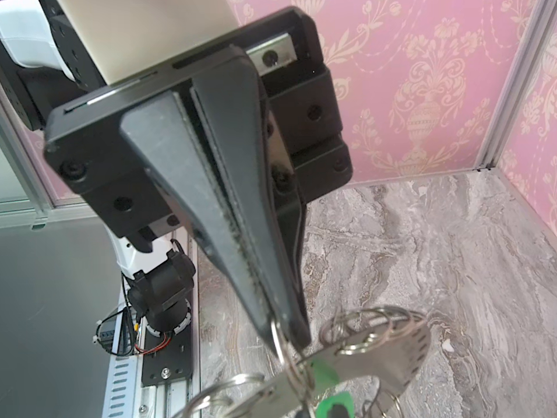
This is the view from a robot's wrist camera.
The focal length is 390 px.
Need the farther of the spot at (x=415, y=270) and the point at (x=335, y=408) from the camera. The spot at (x=415, y=270)
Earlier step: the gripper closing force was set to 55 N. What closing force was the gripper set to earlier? The gripper closing force was set to 55 N.
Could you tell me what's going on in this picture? A dark robotic gripper points down at a shiny metal object with wire loops and green parts, above a grey marbled surface beside patterned walls.
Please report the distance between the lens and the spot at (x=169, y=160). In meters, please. 0.117 m
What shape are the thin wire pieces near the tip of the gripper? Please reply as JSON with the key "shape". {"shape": "curved loops"}
